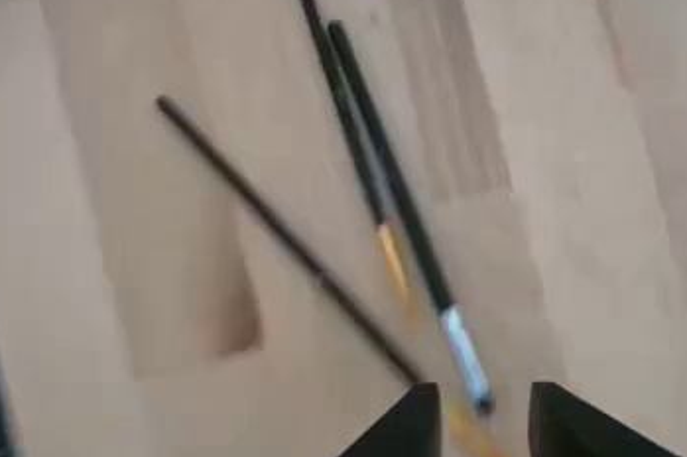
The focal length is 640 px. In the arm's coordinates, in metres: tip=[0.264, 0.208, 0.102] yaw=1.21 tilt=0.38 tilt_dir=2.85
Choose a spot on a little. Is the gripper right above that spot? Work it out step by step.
Little: at (465, 355)
Going straight down, the gripper lands at: (459, 361)
Offset right in the picture ~ 0.002 m
Offset up in the picture ~ 0.002 m
Picture right, in the arm's axes = (cos(yaw), sin(yaw)) = (cos(1.21), sin(1.21)) = (0.353, 0.936)
Picture up, in the arm's axes = (-sin(yaw), cos(yaw)) = (-0.936, 0.353)
Move = offset right * picture right + offset up * picture up = 0.002 * (0.353, 0.936) + 0.002 * (-0.936, 0.353) = (-0.001, 0.003) m
Target = tip + move = (0.264, 0.208) + (-0.001, 0.003) = (0.263, 0.211) m
Distance to move = sqrt((-0.001)**2 + 0.003**2) = 0.003 m
Lined up (within 0.02 m)? 0.003 < 0.02, so yes
